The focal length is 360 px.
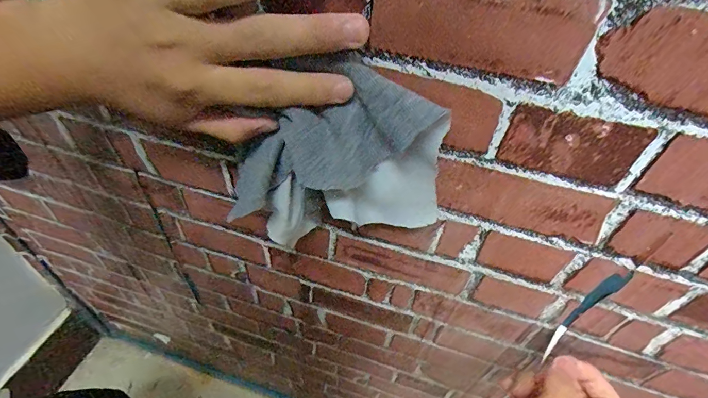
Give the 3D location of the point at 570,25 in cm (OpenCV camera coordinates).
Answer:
(9.2, -7.4, 15.4)

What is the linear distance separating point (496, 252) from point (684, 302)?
122 mm

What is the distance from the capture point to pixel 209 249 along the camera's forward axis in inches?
15.13

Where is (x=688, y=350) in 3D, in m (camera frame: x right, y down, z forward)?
(0.251, 0.114, 0.274)

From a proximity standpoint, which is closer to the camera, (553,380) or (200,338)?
(553,380)

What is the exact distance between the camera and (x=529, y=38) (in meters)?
0.162

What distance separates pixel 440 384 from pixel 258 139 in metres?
0.386

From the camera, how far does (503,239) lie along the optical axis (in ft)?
0.832

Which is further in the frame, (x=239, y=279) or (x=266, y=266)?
(x=239, y=279)

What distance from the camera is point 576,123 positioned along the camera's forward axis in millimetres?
183

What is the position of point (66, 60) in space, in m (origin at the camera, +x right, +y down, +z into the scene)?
(-0.154, -0.075, 0.196)

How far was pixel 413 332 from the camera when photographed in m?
0.380

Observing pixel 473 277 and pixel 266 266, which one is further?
pixel 266 266

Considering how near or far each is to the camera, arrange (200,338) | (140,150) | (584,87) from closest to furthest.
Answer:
(584,87)
(140,150)
(200,338)

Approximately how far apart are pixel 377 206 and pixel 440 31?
0.114 metres

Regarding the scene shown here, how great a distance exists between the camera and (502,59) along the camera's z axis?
0.565 feet

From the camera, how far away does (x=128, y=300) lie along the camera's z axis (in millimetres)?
597

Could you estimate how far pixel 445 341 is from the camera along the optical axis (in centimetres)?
37.3

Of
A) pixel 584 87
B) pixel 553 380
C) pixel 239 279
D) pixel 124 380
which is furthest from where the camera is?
pixel 124 380

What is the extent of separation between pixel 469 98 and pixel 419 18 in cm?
4.7

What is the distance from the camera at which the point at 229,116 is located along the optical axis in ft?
0.679

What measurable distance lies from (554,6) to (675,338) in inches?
10.47

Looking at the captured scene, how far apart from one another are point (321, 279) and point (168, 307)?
1.103 ft
